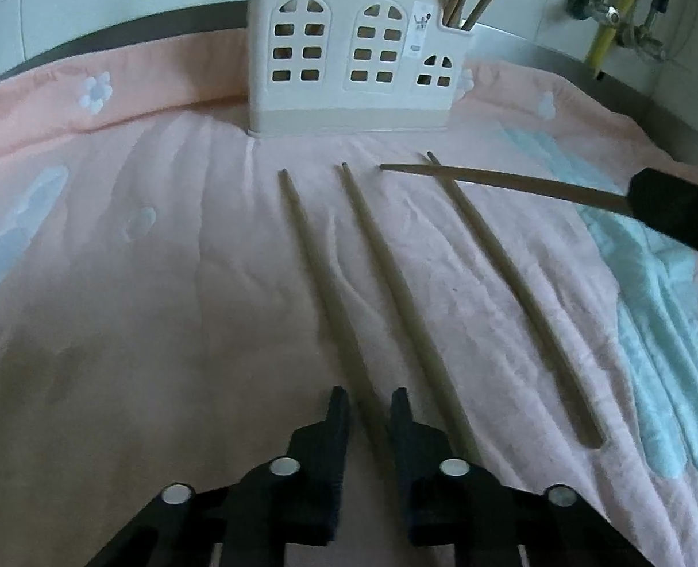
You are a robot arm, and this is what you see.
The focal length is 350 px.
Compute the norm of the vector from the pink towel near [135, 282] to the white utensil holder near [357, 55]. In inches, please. 8.9 in.
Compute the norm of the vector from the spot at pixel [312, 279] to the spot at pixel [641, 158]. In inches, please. 21.5 in.
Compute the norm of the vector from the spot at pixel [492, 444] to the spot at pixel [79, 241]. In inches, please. 9.7 in.
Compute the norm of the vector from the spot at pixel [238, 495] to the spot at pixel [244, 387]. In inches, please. 2.6 in.
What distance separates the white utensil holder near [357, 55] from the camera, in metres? 0.237 m.
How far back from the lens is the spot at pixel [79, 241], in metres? 0.171 m.
